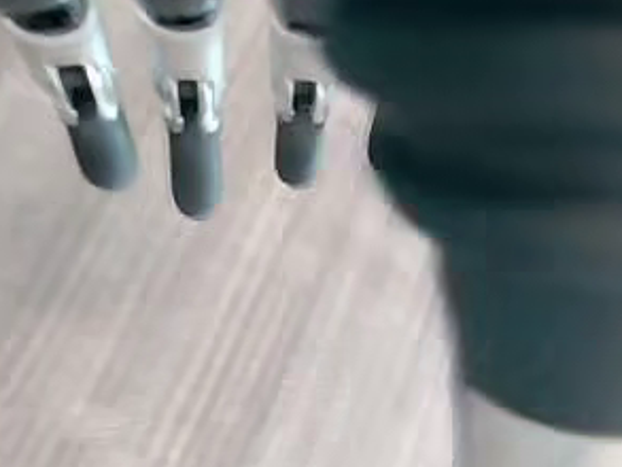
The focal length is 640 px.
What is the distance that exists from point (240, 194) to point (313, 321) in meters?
0.17

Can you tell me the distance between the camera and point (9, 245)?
0.56m

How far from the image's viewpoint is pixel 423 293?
33.21 inches

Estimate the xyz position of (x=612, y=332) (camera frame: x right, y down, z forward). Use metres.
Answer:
(0.030, 0.010, 0.063)

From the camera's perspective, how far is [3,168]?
566 millimetres

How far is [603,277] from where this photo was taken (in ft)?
0.20

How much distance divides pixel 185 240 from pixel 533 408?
0.61 m

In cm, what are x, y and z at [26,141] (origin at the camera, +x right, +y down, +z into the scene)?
(-25.1, -7.9, 58.1)

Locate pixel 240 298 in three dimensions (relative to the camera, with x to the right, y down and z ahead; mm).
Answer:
(-76, 70, 689)

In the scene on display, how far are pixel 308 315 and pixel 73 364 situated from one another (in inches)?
10.61

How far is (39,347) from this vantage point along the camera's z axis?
56.3 centimetres

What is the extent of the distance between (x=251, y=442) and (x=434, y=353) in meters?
0.29

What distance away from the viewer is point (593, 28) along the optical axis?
0.05 metres

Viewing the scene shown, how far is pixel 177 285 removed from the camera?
2.124ft

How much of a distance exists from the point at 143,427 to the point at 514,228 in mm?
609

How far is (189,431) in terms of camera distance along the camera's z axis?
0.64 metres

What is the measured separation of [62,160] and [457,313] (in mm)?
583

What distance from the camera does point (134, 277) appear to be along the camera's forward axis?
2.047ft
